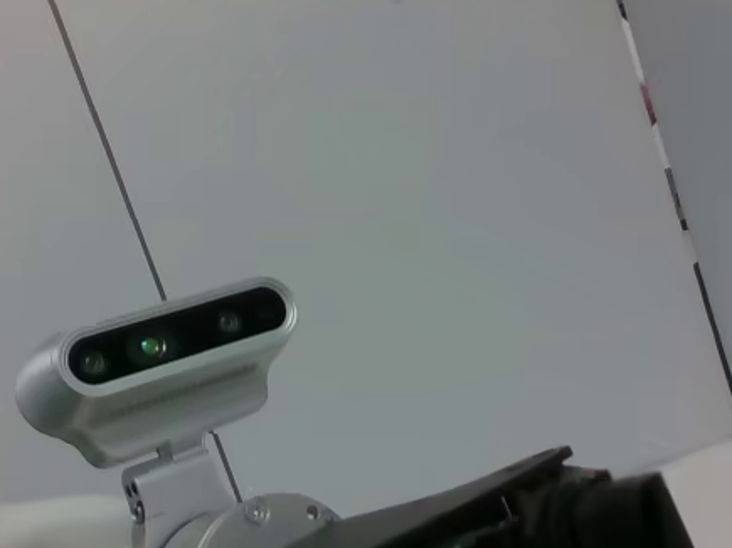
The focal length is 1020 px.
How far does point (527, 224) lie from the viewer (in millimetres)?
832

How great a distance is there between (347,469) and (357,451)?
0.017 m

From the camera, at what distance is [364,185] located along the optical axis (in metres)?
0.804

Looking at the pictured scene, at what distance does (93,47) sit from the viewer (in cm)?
75.7

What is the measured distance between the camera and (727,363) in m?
0.867

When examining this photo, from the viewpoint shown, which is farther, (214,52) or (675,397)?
(675,397)

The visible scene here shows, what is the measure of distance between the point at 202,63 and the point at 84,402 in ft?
1.637

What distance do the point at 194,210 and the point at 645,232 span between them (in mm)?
368

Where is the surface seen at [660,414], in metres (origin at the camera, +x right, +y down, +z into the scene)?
(0.246, 0.118, 0.866)

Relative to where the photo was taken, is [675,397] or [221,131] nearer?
[221,131]

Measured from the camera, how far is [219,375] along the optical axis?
34.2 cm

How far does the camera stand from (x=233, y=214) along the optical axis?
78.7 centimetres

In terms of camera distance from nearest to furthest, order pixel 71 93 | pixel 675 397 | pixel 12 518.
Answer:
1. pixel 12 518
2. pixel 71 93
3. pixel 675 397

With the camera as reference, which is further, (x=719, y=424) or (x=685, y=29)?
(x=719, y=424)

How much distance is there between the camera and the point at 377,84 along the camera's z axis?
0.799m

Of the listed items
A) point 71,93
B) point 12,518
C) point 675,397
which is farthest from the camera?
point 675,397

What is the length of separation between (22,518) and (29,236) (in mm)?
378

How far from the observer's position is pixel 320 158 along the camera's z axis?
0.795 metres

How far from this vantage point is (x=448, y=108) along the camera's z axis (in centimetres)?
81.1

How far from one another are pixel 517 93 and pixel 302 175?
184mm

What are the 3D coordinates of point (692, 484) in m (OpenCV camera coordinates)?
(0.252, 0.164, 0.800)

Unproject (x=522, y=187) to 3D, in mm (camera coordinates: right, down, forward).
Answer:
(126, -70, 828)

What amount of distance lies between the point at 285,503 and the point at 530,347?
0.564 meters
